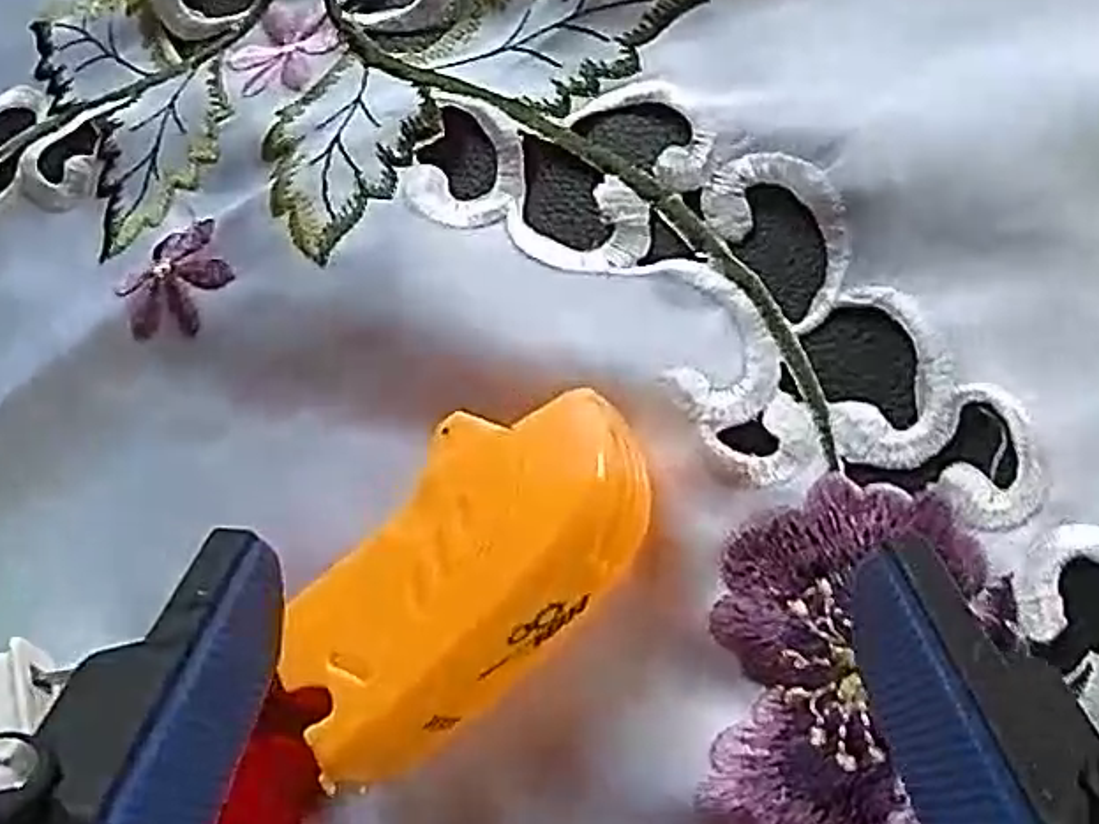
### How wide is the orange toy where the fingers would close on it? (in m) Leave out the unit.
0.033

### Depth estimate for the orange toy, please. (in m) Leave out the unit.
0.149

